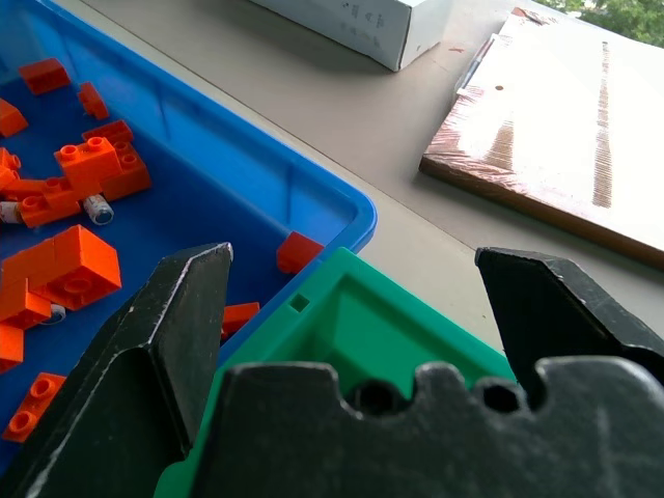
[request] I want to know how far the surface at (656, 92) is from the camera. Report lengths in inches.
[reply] 14.3 inches
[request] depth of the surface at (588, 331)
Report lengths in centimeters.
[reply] 6.3 centimeters
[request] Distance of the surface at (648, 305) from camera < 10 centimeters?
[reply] nope
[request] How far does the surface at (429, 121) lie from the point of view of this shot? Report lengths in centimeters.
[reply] 33.3 centimeters
